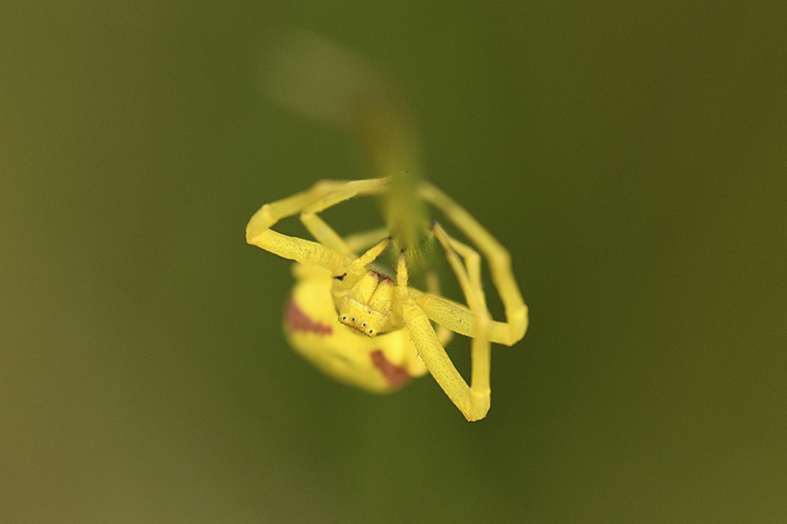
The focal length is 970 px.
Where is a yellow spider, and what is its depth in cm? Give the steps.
Location: (386, 307)
Opposite edges: (248, 224), (512, 344)
Apparent size = √((512 − 248)² + (344 − 224)²) = 290 px
Actual size ≈ 1.5 cm
Distance from the camera = focal length × actual size ÷ apparent size = 970 × 1.5 ÷ 290 = 5.0 cm
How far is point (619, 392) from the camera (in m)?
0.064
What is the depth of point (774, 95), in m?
0.058
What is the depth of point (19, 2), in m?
0.067
